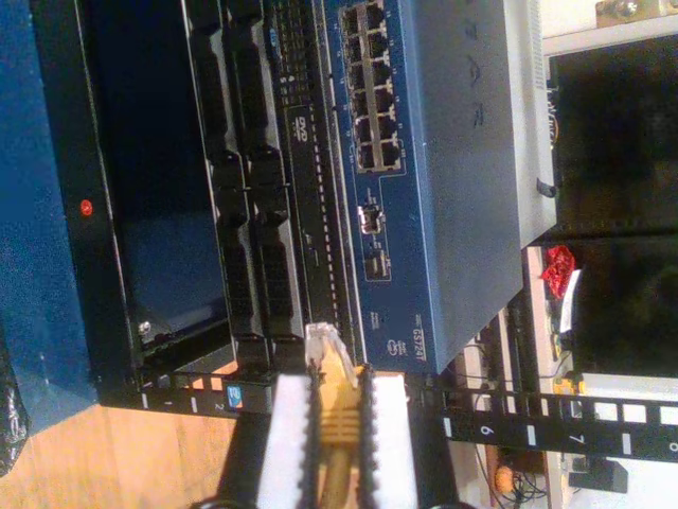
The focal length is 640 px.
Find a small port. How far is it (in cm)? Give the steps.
Position in the image: (371, 214)
Opposite edges: (370, 205), (370, 233)
Size in the image = 233 - 205 = 28 px
True size ≈ 1.6 cm
Distance = focal length × true size / size in the image = 640 × 1.6 / 28 = 36.6 cm
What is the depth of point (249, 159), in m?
0.377
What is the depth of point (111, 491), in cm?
134.0
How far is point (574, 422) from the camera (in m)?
0.323
